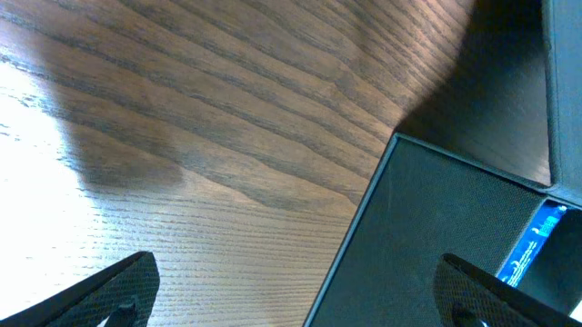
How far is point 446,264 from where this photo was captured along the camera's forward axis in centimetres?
8.8

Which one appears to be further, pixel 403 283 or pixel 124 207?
pixel 403 283

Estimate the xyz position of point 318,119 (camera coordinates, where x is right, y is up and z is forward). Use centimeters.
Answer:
(1.3, 2.3, 15.0)

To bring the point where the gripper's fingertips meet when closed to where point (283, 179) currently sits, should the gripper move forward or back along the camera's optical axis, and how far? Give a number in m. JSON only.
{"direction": "forward", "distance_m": 0.058}

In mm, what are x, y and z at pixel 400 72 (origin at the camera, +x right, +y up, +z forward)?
(59, 51, 163)

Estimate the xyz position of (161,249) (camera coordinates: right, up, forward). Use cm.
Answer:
(-6.1, -4.0, 13.6)

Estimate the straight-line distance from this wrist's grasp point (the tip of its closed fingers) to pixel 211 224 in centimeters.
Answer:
6.2

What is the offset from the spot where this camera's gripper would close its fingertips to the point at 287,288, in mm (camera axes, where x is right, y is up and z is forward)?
(-3, -45, 92)

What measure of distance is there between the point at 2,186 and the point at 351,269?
0.564 feet

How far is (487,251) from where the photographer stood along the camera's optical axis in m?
0.128

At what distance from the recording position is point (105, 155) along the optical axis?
0.111 meters

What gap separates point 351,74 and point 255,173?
2.73 inches

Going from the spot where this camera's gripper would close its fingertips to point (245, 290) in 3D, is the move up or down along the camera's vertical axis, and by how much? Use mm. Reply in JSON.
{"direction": "down", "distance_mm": 40}

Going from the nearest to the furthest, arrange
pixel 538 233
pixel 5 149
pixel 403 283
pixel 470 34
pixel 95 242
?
pixel 5 149, pixel 95 242, pixel 403 283, pixel 470 34, pixel 538 233

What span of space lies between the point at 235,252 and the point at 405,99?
13.0cm

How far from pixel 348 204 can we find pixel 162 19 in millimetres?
137

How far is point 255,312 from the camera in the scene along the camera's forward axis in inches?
7.16

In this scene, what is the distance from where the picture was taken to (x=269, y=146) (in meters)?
0.142

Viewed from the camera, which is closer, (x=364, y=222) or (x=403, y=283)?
(x=403, y=283)

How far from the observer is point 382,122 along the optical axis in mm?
171

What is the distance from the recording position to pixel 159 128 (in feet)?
0.381

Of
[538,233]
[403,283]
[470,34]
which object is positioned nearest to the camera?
[403,283]

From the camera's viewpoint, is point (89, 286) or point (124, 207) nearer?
point (89, 286)

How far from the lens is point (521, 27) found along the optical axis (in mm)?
199

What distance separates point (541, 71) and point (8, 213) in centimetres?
33.6

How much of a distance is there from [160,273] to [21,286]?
50mm

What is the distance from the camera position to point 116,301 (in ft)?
0.248
